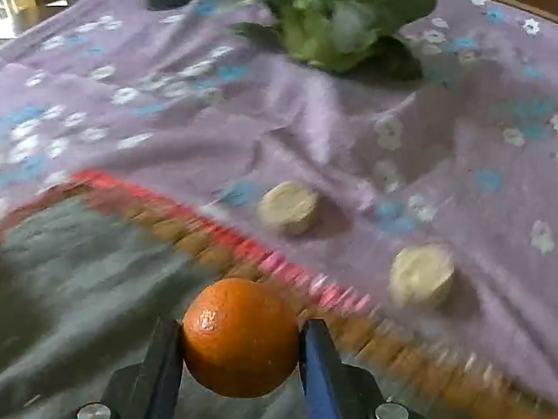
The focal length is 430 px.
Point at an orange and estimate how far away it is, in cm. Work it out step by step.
Pixel: (238, 327)
Edges: (240, 278), (240, 397)
Size in the image = 397 - 278 = 119 px
True size ≈ 3.2 cm
Depth = focal length · true size / size in the image = 430 · 3.2 / 119 = 11.6 cm
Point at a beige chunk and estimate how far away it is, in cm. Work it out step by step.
Pixel: (285, 209)
Edges: (261, 199), (314, 215)
Size in the image = √((314 - 261)² + (215 - 199)²) = 55 px
True size ≈ 2.8 cm
Depth = focal length · true size / size in the image = 430 · 2.8 / 55 = 21.9 cm
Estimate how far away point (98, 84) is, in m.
0.346
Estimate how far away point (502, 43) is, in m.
0.340
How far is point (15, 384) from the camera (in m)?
0.172
